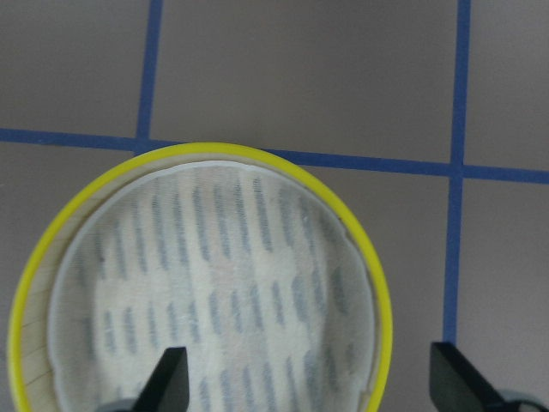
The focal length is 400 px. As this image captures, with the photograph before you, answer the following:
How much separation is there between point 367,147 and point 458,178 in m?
0.070

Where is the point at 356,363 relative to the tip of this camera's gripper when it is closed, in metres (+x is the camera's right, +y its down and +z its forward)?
(0.038, 0.041, 0.091)

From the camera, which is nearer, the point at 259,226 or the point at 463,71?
the point at 259,226

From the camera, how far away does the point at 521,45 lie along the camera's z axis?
0.295 metres

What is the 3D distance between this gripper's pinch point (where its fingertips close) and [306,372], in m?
0.109

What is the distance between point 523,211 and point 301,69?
0.629 ft

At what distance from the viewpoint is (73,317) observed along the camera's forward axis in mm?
255

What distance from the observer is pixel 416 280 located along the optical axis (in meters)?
0.282

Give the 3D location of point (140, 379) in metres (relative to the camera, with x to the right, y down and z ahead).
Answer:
(-0.090, 0.114, 0.256)

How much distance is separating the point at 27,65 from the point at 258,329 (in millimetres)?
257

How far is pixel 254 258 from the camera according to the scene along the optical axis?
263 mm

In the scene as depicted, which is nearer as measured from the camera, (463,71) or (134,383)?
(134,383)

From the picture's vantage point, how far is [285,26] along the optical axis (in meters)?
0.296

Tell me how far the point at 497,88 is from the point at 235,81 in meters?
0.194

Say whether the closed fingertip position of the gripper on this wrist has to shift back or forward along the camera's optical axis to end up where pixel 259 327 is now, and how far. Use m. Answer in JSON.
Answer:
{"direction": "forward", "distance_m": 0.099}

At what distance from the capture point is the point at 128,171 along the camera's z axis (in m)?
0.239

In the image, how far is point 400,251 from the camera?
0.931ft

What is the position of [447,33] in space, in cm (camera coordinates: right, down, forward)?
(12.5, -12.7, 29.5)

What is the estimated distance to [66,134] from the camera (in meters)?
0.292

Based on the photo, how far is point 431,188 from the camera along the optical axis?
28.7 centimetres

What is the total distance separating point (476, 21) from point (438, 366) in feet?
0.873

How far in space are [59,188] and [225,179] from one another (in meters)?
0.127

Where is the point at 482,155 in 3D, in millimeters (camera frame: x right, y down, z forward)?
(148, -35, 288)

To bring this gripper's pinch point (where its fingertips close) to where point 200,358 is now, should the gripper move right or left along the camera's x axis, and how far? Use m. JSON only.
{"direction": "left", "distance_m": 0.062}

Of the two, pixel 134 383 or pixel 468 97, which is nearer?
pixel 134 383
